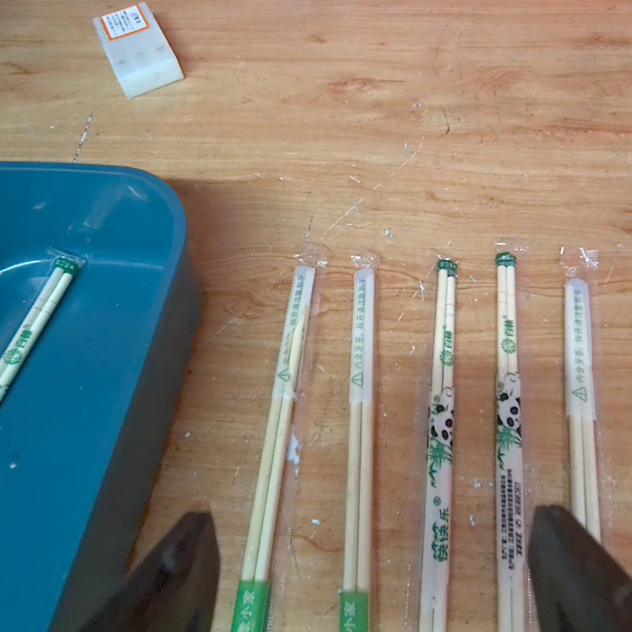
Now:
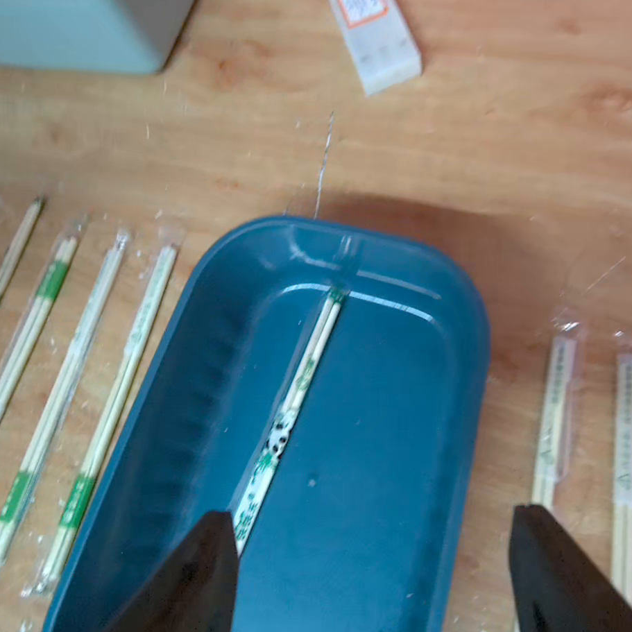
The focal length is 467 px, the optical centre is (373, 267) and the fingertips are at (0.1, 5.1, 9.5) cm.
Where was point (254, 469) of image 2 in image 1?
out of view
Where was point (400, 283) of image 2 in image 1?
[136, 240]
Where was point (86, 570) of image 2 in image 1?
out of view
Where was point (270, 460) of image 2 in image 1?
out of view
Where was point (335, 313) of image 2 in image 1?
[65, 283]
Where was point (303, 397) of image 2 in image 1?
[14, 373]
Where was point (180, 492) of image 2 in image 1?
out of view
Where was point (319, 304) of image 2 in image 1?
[46, 276]
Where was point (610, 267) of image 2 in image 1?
[351, 208]
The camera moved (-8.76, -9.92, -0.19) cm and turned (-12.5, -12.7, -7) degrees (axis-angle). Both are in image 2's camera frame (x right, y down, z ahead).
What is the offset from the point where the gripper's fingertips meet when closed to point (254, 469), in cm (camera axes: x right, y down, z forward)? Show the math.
Match in image 1: out of view, so can't triangulate
Depth ~ 27.0 cm
Right of the camera ~ -6.9 cm
Down from the camera ~ 10.9 cm
Offset = (right, down, depth) - fingertips = (-6.9, 10.9, 27.0) - (0.1, 5.1, 9.5) = (-7.0, 5.8, 17.5) cm
Would closing now pinch that exact spot? no
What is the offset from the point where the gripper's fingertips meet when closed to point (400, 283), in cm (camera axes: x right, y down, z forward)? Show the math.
Match in image 1: (136, 240)
Lens distortion: small
Without the rotation = (136, 240) rotated by (12.5, 12.7, 7) degrees = (259, 119)
Shift in y = 119 - 283 = -164 px
Pixels from centre = 119 - 267 = -148 px
Depth = (focal length * move down - pixels from centre * move ahead) / shift = (467 * (-9.92) - (-148) * (-0.19)) / (-164) = (-4632.64 - 28.12) / (-164) = -4660.76 / (-164) = 28.4 cm
Right of the camera = (x - centre x) * depth / focal length = (400 - 373) * 28.4 / 467 = 1.6 cm
Down from the camera = (y - centre y) * depth / focal length = (283 - 267) * 28.4 / 467 = 1.0 cm
Offset = (right, down, depth) - fingertips = (1.6, 1.0, 28.4) - (0.1, 5.1, 9.5) = (1.5, -4.1, 18.9) cm
Would closing now pinch that exact spot? no
